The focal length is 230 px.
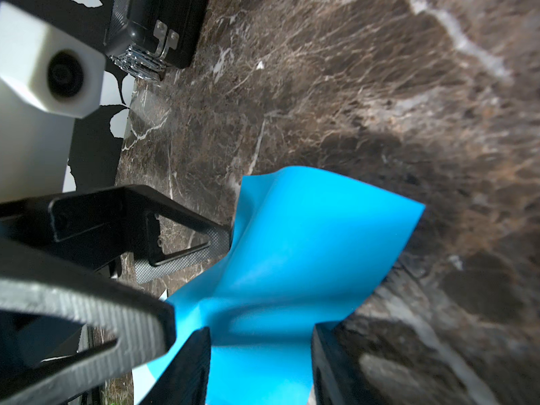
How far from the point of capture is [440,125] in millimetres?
81

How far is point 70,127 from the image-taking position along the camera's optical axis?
102 mm

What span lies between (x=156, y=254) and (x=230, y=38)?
0.176 m

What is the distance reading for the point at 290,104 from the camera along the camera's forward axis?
13.4 cm

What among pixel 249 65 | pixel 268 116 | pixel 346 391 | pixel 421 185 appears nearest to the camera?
pixel 346 391

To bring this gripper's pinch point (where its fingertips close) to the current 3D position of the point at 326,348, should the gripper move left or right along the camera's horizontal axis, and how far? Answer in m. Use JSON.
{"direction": "right", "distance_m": 0.024}

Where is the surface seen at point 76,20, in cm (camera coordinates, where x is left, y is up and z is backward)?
(38.8, 33.9, -44.2)

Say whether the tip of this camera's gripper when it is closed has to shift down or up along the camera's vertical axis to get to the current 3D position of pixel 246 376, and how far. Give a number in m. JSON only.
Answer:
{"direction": "down", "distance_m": 0.019}

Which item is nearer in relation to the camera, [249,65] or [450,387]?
[450,387]

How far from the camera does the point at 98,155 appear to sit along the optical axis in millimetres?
513

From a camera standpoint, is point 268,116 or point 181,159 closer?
point 268,116

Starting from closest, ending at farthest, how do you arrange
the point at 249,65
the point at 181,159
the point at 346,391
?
the point at 346,391 → the point at 249,65 → the point at 181,159

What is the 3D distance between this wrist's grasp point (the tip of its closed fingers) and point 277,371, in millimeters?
17

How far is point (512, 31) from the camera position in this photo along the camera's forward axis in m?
0.072

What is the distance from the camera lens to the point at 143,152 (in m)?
0.354

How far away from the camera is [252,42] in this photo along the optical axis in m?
0.172

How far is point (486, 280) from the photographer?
0.222ft

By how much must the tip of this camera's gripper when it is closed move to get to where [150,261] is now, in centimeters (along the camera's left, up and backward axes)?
(7.5, 1.7, -5.1)

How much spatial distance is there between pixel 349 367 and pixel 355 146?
7.8 centimetres

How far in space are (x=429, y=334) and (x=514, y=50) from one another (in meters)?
0.084

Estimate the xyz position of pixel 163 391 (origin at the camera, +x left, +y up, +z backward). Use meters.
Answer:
(0.029, -0.048, -0.059)

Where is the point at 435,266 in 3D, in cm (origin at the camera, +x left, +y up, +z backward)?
(-5.4, -2.0, -7.6)

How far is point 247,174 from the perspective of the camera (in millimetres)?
154

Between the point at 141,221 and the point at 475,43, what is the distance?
171mm

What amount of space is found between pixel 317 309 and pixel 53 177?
137mm

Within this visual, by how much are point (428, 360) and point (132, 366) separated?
3.88 inches

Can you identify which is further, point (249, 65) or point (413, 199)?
point (249, 65)
